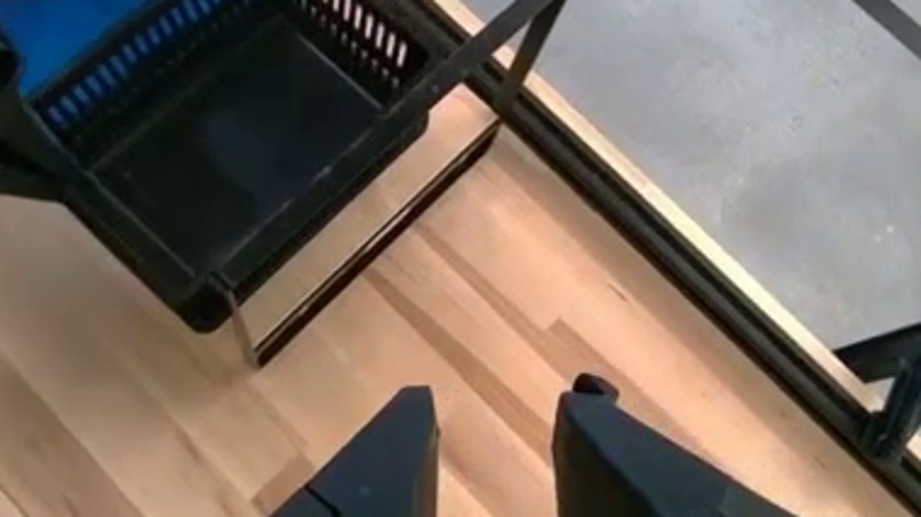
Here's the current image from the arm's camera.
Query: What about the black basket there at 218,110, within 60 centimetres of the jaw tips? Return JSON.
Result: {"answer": true}
